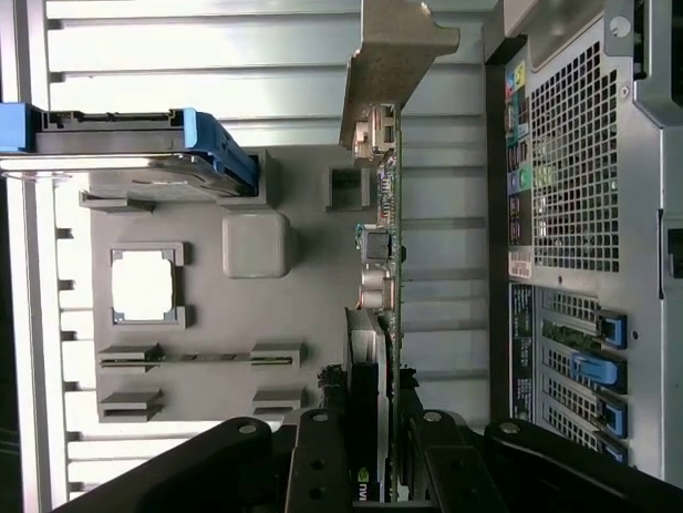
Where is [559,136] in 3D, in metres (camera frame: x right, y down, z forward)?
(0.124, -0.068, 0.245)

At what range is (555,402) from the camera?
297 millimetres

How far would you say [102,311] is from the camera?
0.329 m

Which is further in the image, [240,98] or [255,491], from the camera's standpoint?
[240,98]

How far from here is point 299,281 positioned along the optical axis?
33.3 centimetres

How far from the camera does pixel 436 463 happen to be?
0.086 meters

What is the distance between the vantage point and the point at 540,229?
272mm

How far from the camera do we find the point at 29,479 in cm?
34.2

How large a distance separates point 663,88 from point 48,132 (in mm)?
261

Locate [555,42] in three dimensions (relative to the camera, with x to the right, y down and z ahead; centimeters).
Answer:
(12.9, -12.9, 26.0)

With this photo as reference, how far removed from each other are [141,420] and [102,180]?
186 millimetres

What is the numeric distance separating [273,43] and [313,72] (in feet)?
0.124

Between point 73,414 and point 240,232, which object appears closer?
point 240,232

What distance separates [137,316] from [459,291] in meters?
0.242

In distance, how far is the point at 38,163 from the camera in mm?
185

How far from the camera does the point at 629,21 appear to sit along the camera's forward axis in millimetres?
182

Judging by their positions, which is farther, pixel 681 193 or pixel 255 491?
pixel 681 193
